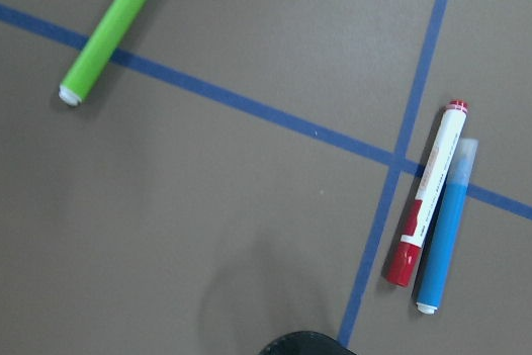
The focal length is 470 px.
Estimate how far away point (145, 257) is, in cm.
30.7
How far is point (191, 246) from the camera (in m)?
0.313
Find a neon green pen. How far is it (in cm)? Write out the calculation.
Pixel: (82, 75)
Edge pixels: (93, 33), (115, 47)
Size in pixels = √((115 - 93)² + (47 - 33)²) = 26 px
Physical size ≈ 1.5 cm
Distance from the camera = focal length × physical size / size in pixels = 470 × 1.5 / 26 = 27.1 cm
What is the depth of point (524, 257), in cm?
37.3
